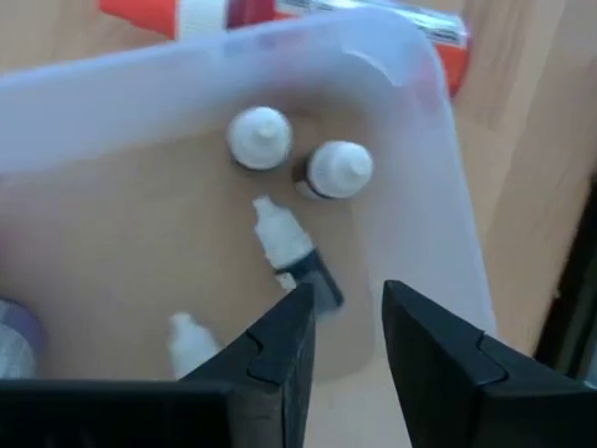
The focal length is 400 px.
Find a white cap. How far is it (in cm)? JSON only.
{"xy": [259, 132], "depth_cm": 11.5}
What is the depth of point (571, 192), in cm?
18.9
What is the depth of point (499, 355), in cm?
6.5
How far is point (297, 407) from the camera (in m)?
0.076
